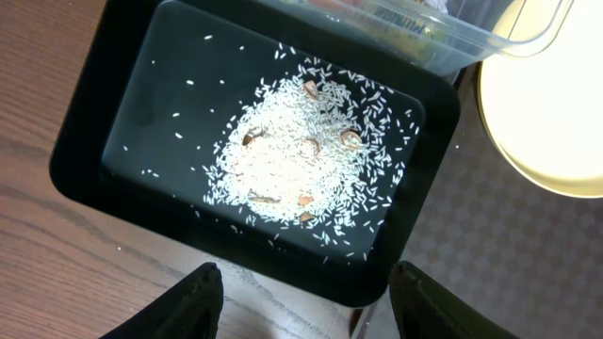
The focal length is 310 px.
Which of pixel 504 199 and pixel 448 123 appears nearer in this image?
pixel 448 123

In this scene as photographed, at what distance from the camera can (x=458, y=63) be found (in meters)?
0.22

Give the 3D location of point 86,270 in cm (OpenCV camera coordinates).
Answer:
(-19.6, 9.0, 27.2)

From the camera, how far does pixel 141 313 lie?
2.47 inches

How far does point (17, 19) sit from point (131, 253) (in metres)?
0.22

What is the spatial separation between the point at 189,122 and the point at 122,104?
0.06 m

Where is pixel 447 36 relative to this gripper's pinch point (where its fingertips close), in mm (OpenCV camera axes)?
(82, -110, 77)

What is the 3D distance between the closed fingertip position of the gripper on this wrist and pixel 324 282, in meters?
0.17

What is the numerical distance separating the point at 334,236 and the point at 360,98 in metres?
0.12

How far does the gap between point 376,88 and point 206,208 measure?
0.585 ft

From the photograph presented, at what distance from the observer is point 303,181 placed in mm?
262

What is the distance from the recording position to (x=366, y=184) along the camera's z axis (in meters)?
0.27

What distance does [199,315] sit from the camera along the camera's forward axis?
7.7 cm

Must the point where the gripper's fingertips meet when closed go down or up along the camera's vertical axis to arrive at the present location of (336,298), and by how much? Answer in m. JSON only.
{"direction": "down", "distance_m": 0.065}

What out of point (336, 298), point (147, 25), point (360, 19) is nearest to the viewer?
point (360, 19)

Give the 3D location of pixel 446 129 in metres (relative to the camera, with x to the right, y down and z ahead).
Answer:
(0.111, -0.032, 0.237)

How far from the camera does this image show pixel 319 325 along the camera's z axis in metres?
0.28

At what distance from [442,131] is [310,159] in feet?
0.35

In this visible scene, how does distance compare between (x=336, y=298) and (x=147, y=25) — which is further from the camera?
(x=147, y=25)

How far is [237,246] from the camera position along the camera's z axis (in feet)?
0.85

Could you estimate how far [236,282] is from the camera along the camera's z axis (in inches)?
10.78

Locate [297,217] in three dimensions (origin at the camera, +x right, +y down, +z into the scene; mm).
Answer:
(-6, 41, 266)

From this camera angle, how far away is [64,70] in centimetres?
26.1

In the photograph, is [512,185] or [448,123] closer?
[448,123]

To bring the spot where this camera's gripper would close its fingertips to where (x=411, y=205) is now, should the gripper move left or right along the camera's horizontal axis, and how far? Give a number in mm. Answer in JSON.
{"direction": "right", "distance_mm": 88}

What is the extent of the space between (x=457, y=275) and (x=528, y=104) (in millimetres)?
161

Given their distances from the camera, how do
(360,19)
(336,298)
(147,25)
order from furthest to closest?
(147,25)
(336,298)
(360,19)
